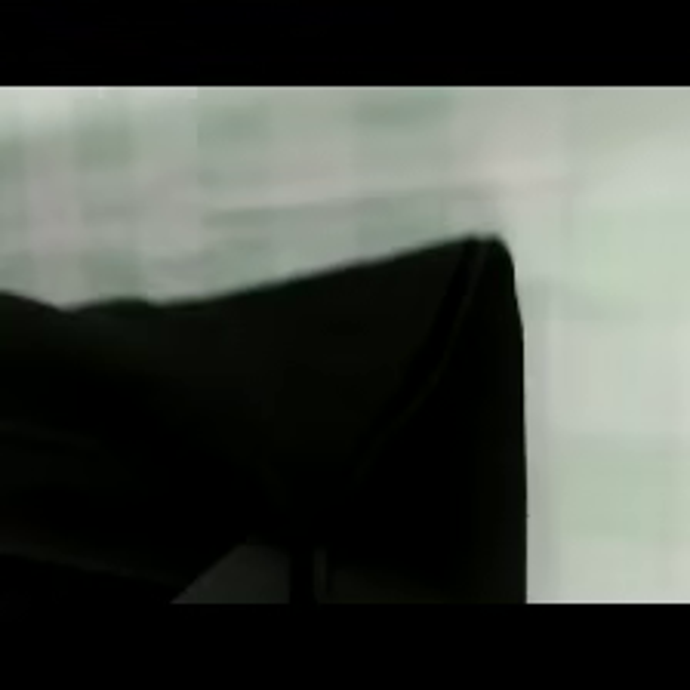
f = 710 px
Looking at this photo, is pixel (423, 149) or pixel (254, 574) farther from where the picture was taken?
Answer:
pixel (423, 149)
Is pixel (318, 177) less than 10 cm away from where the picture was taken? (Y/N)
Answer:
N
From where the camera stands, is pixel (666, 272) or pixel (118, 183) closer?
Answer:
pixel (666, 272)
